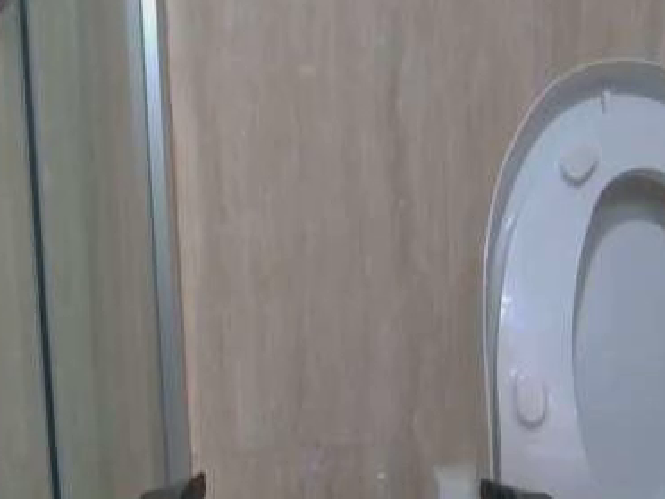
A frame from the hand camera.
Estimate the true distance between pixel (351, 365) and pixel (417, 92).
about 33.6 centimetres
How far does pixel (510, 290) lie from the point of view of this shot?
about 59.5 centimetres
Report the depth value at pixel (513, 16).
about 91.5 centimetres
Tell me the distance between the camera and pixel (622, 474).
about 62.0 centimetres
